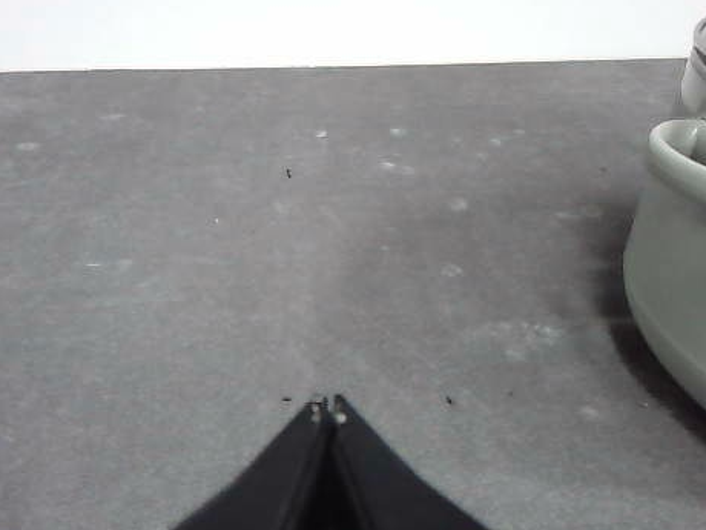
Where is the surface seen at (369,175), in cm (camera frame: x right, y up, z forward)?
(1.2, 6.6, 51.4)

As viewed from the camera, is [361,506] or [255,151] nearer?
[361,506]

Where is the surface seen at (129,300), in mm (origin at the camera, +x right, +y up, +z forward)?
(-120, -19, 370)

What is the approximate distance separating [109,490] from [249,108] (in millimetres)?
438

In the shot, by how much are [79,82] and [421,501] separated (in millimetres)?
710

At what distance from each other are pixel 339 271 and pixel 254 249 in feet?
0.187

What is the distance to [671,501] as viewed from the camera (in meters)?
0.263

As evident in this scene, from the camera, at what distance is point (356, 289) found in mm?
383

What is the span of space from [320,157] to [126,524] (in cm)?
34.6

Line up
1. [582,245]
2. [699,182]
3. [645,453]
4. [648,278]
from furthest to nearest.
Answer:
[582,245] → [648,278] → [645,453] → [699,182]

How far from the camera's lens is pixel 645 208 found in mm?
314

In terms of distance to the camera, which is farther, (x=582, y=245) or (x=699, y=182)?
(x=582, y=245)

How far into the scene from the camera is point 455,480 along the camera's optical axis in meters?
0.270

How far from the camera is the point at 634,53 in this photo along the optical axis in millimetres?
792

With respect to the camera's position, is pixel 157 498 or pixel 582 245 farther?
pixel 582 245

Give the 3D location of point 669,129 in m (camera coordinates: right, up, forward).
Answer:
(0.114, 0.049, 0.258)

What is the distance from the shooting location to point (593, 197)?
484 mm

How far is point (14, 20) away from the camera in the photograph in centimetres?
69.7

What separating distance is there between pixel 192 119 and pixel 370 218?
239 mm

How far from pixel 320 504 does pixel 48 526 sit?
0.182 metres

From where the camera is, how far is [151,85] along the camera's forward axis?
69.3 centimetres

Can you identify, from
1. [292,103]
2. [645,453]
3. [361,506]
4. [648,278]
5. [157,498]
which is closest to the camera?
[361,506]

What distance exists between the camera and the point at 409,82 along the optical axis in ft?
2.324
